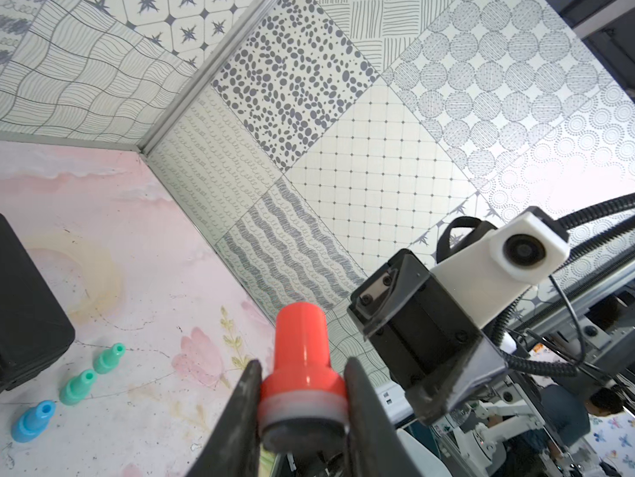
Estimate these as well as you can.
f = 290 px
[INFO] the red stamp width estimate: 22mm
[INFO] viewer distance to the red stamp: 91mm
